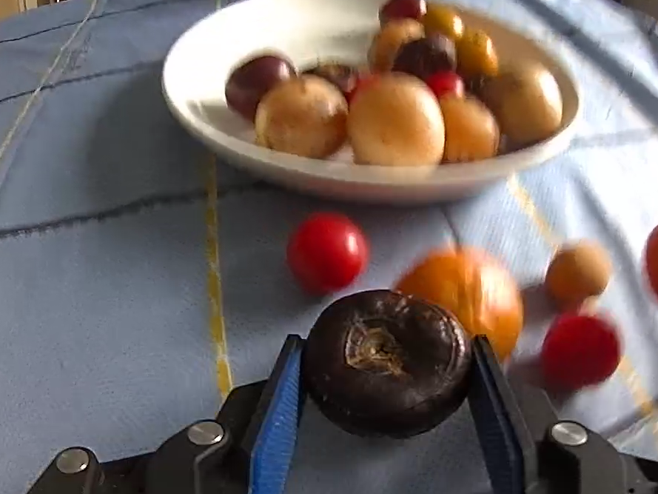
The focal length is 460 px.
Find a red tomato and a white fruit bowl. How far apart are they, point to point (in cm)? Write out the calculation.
Red tomato: pixel (328, 247), depth ≈ 16.7 cm
White fruit bowl: pixel (332, 23), depth ≈ 34.0 cm
Difference in the image plane ≈ 17.8 cm
Depth difference = 34.0 - 16.7 = 17.3 cm
Total distance = √(difference in the image plane² + depth difference²) = √(17.8² + 17.3²) = 24.8 cm
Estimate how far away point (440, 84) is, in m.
0.247
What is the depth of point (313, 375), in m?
0.111
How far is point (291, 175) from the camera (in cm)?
18.4
